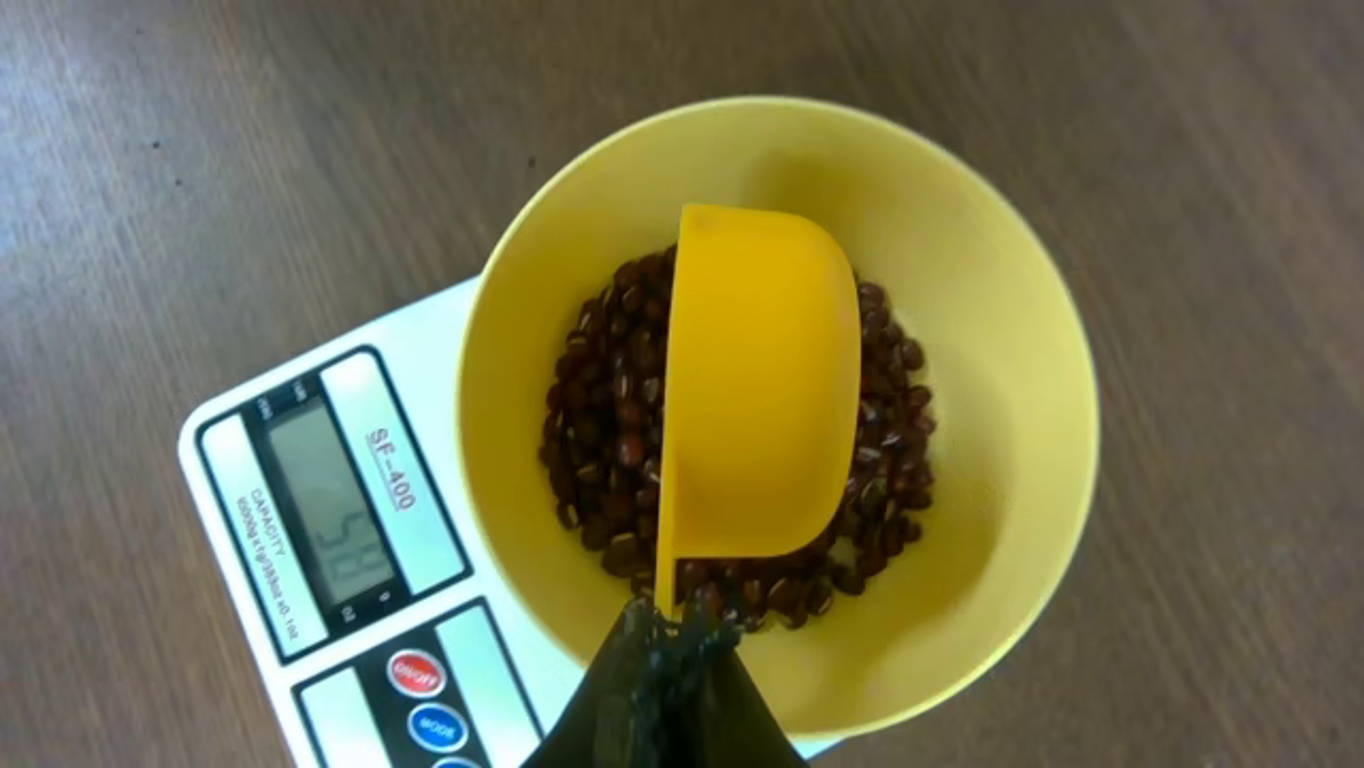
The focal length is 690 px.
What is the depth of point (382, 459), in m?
0.18
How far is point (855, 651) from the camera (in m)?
0.14
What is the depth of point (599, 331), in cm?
16.3
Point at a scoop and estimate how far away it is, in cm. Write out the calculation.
Position in the image: (764, 342)
Edge pixels: (752, 556), (772, 211)
Size in pixels = √((772 - 752)² + (556 - 211)²) = 346 px
True size ≈ 5.8 cm
Distance from the camera = focal length × true size / size in pixels = 690 × 5.8 / 346 = 11.6 cm
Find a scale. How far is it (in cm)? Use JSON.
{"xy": [418, 675], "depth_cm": 17.5}
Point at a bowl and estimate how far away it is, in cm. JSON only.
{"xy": [798, 156], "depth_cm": 14.7}
